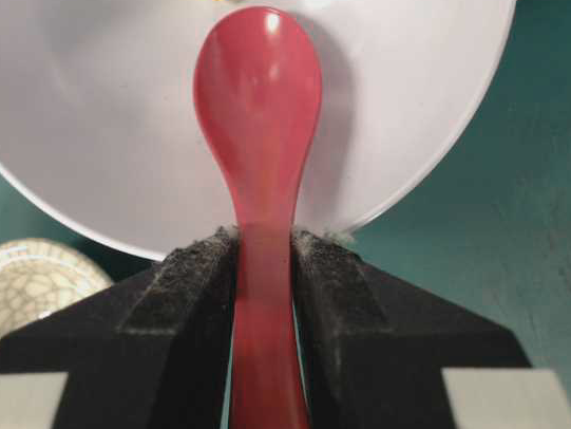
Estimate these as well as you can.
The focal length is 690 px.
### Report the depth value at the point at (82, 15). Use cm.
It's roughly 20.0 cm from the lens.

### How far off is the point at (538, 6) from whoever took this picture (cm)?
Depth: 21.3 cm.

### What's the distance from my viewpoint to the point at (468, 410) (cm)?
The camera is 7.4 cm from the point at (468, 410).

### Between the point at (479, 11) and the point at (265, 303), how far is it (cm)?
About 8.5 cm.

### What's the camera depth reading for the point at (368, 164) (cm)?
17.5 cm, roughly.

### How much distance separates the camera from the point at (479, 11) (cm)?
That's 16.2 cm.

